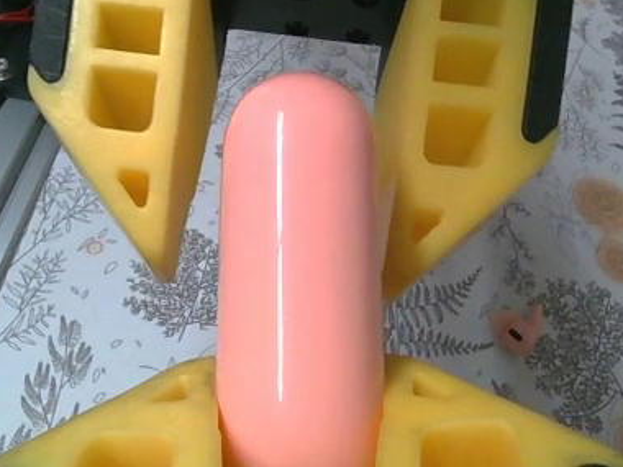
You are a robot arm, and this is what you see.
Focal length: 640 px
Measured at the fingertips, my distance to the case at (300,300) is 2.6 cm.
